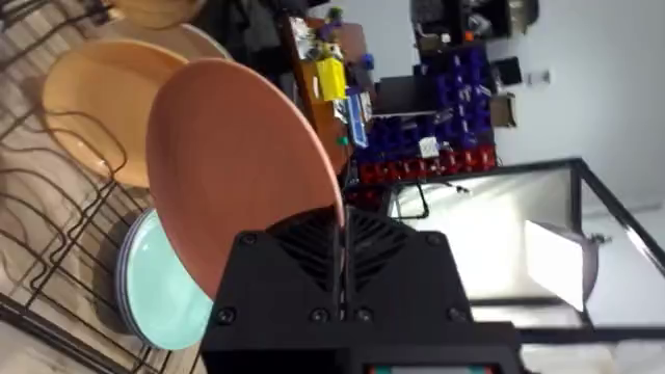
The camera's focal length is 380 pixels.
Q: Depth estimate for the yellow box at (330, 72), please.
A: ~159.8 centimetres.
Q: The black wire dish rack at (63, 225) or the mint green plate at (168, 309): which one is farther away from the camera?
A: The mint green plate.
